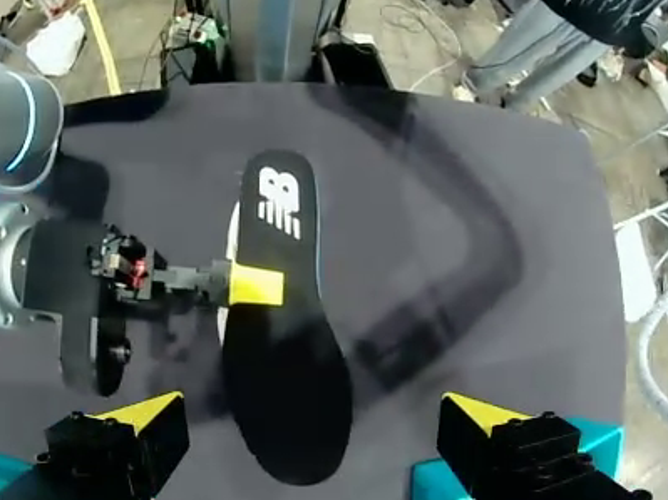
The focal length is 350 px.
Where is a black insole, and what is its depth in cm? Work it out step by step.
Location: (287, 375)
Endpoints: (225, 329), (324, 312)
Apparent size = sqrt((324 - 225)**2 + (329 - 312)**2) = 100 px
Real size ~ 6.9 cm
Distance from the camera = focal length * real size / apparent size = 350 * 6.9 / 100 = 24.1 cm
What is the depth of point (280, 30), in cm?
72.2
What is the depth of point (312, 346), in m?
0.24
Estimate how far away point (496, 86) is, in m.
1.43
